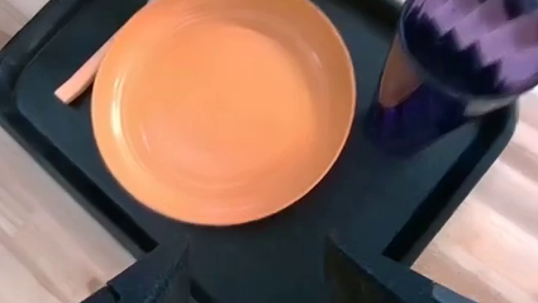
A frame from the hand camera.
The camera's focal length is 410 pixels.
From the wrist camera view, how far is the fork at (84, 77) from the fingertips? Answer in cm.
38.4 centimeters
